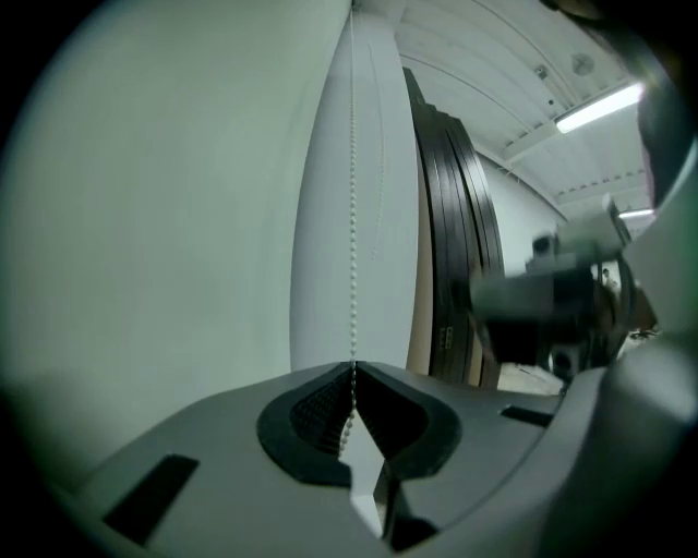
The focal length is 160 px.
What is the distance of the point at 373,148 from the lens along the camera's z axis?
9.94 inches

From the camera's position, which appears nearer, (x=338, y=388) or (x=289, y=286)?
(x=338, y=388)

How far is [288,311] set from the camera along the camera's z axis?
23.5 centimetres

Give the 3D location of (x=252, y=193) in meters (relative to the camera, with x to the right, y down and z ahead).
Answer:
(-0.135, -0.121, 0.197)

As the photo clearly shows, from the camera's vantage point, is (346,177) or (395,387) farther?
(346,177)

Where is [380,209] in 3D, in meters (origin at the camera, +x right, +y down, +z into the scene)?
(0.052, -0.115, 0.258)

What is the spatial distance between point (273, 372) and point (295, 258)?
0.595ft

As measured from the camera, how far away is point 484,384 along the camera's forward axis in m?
0.44

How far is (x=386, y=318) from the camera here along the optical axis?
10.44 inches

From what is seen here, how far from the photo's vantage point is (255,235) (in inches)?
8.26

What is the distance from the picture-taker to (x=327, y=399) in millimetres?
74

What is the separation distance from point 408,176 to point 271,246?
26.9 centimetres

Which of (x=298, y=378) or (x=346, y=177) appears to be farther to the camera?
(x=346, y=177)

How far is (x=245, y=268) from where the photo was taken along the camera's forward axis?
208mm

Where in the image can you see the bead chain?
(352, 217)

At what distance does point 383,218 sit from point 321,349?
0.769 ft

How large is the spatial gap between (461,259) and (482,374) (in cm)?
42.6

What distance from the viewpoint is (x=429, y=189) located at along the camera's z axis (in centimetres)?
32.8
